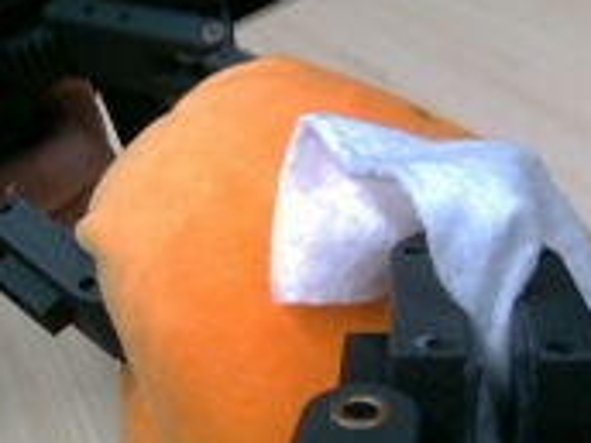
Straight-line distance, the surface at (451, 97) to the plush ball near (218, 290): 33.2 cm.
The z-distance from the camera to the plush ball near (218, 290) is 10.4 cm.
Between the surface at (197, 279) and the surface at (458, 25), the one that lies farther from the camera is the surface at (458, 25).
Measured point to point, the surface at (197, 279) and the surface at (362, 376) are 3.1 cm apart.
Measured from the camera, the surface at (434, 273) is 8.9 cm away.
